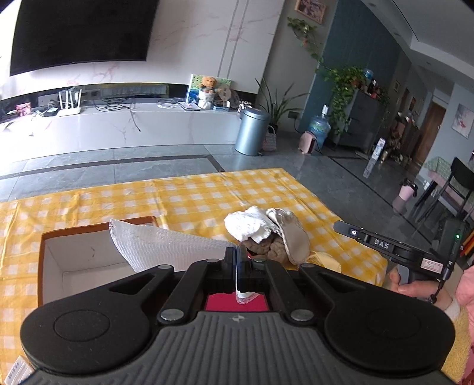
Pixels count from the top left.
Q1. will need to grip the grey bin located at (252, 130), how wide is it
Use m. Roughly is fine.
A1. 0.23 meters

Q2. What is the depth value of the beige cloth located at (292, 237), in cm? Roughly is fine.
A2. 47 centimeters

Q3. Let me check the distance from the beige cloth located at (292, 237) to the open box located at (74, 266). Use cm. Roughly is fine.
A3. 45 centimeters

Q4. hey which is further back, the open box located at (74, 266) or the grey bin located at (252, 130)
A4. The grey bin

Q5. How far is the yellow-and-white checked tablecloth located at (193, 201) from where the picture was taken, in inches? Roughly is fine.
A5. 23 inches

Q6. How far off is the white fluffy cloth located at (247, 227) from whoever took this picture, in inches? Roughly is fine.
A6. 18 inches

